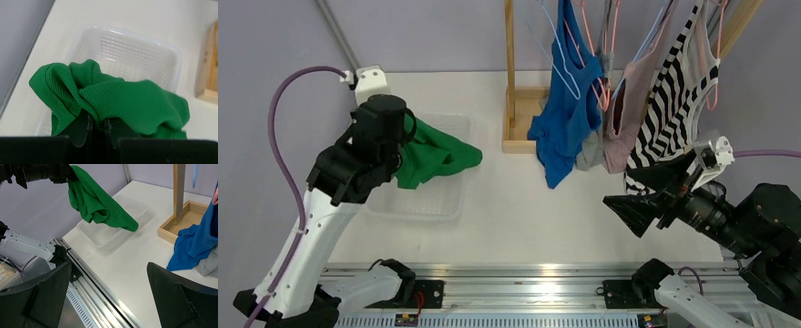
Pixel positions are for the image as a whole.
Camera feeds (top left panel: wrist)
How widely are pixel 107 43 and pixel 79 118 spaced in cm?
41.1

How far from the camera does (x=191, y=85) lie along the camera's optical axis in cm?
51.7

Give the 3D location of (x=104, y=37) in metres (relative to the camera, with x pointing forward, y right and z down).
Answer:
(0.477, -0.013, -0.118)

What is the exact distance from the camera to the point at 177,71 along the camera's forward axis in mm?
420

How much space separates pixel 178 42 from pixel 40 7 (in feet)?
1.58

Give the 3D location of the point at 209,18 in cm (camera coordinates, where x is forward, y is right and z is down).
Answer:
(59.4, 33.1, -20.9)

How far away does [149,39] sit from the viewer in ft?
1.47

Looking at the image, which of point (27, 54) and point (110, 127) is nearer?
point (110, 127)

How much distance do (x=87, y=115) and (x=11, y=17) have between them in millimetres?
512

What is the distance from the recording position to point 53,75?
0.390ft

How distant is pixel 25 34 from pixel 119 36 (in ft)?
1.07

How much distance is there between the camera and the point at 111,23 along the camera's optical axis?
593mm

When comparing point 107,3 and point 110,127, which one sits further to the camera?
point 107,3

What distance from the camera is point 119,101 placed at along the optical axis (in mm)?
109

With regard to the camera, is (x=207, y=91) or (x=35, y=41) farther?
(x=35, y=41)

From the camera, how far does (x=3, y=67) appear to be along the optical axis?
1.696 feet

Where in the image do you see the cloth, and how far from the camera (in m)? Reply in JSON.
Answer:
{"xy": [131, 100], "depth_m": 0.117}

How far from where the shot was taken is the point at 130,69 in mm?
529
